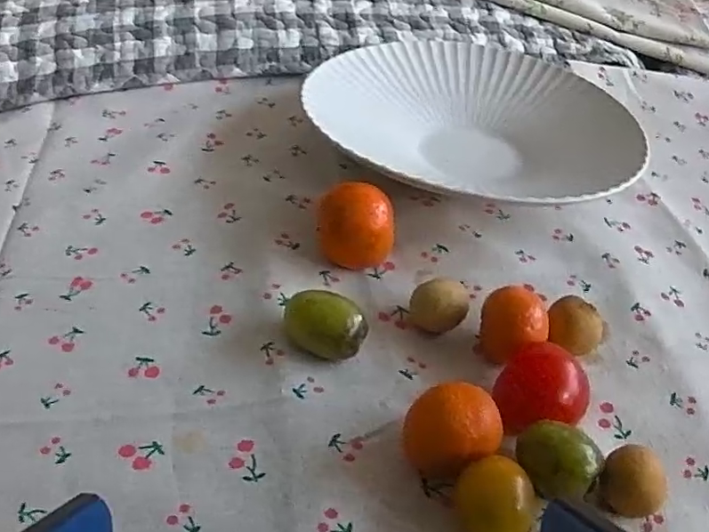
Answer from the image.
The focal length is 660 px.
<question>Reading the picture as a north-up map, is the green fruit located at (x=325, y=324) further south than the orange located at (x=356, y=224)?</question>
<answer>yes</answer>
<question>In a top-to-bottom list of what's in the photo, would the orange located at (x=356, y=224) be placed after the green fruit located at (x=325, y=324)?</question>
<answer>no</answer>
